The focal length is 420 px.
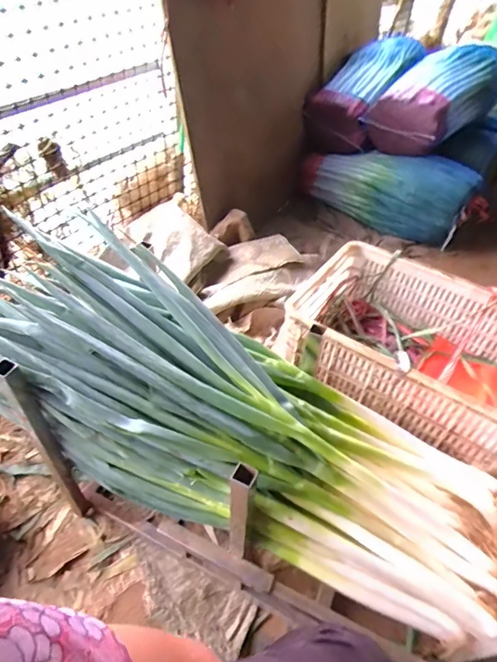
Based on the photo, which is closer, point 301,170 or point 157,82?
point 157,82

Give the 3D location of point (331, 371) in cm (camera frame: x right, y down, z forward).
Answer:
(17.6, 8.8, 91.5)

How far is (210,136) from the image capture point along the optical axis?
1313 mm

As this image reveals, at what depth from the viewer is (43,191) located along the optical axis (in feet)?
3.427

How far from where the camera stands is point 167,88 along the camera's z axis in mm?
1103

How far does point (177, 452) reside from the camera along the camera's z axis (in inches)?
21.98

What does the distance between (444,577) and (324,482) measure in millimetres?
185

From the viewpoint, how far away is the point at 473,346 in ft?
3.314

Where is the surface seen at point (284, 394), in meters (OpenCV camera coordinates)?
(0.054, 0.097, 0.645)

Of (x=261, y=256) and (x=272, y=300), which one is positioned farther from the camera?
(x=261, y=256)

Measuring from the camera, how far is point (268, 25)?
1.321 meters

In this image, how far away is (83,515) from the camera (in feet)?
2.844

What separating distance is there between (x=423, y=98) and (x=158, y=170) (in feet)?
2.885

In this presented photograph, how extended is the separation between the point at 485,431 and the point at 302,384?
1.155 ft

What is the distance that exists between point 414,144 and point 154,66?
0.896m

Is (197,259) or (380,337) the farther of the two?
(197,259)

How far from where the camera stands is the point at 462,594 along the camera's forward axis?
54.2 centimetres

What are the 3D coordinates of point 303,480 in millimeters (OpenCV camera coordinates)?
(76, 210, 592)

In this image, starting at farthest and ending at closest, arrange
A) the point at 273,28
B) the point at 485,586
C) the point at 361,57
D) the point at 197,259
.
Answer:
the point at 361,57 → the point at 273,28 → the point at 197,259 → the point at 485,586

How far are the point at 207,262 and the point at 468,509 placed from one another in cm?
86.4

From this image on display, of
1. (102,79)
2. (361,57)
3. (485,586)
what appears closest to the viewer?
(485,586)

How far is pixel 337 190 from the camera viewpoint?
1582mm

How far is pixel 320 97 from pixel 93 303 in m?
1.279
